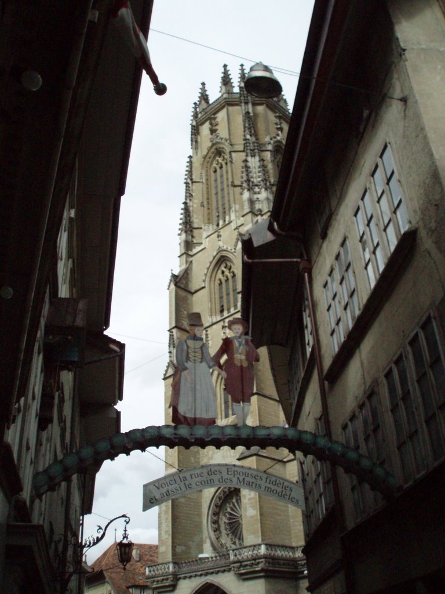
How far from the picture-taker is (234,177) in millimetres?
52875

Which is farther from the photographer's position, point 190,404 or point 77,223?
point 77,223

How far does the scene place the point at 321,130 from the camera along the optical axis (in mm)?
9383

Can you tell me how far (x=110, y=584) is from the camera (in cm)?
3856

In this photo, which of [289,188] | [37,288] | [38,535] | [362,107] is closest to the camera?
[37,288]

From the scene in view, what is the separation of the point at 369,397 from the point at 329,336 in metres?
2.18

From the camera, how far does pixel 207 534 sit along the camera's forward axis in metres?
35.4

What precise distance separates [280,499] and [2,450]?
417 cm

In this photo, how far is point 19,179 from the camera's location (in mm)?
4246

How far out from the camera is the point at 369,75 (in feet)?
25.7

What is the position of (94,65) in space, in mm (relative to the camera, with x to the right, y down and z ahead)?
(-941, -1698, 4219)

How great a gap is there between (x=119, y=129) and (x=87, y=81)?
7075mm

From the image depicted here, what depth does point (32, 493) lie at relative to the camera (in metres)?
7.42

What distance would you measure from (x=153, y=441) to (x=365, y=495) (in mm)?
2992

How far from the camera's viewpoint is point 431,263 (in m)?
5.99

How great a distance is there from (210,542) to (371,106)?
32545mm

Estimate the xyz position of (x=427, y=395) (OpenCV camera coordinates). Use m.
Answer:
(2.20, 1.06, 6.19)

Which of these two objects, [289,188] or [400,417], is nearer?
[400,417]

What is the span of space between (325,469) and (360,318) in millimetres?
3563

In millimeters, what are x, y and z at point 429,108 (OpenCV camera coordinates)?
(2284, -2085, 6359)

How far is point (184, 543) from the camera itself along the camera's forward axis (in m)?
34.9

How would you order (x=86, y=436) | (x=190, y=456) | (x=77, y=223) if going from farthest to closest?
(x=190, y=456), (x=86, y=436), (x=77, y=223)
